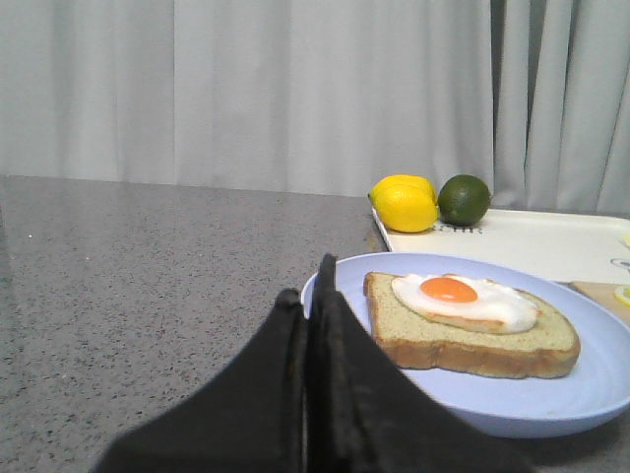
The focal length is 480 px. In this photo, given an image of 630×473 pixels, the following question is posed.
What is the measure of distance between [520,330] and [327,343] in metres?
0.273

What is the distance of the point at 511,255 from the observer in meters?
0.552

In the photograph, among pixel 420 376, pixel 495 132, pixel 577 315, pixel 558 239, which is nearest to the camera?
pixel 420 376

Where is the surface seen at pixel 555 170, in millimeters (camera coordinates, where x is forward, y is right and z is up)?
(800, 395, 72)

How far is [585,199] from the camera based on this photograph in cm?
81.3

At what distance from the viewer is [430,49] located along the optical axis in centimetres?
73.7

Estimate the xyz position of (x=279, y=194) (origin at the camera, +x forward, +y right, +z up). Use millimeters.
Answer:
(778, -59, 32)

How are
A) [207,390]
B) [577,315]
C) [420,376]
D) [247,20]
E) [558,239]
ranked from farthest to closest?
[247,20] → [558,239] → [577,315] → [420,376] → [207,390]

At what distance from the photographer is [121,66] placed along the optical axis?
73.0cm

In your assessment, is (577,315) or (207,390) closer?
(207,390)

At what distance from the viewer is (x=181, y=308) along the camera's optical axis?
0.379 metres

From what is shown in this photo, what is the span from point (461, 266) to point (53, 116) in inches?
25.81

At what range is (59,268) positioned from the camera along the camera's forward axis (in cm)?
44.3

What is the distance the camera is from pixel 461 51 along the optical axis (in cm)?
73.5

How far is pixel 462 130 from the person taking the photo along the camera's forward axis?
770 mm

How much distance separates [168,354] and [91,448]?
3.39 inches

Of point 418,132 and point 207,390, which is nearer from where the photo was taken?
point 207,390

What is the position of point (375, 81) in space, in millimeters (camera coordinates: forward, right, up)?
(750, 93, 206)

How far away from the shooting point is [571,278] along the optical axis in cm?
49.3

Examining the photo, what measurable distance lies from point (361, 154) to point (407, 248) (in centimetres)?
27.3

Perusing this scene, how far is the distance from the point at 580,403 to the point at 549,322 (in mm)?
67

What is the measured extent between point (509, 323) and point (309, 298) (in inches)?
5.35

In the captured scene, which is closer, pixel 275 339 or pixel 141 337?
pixel 275 339
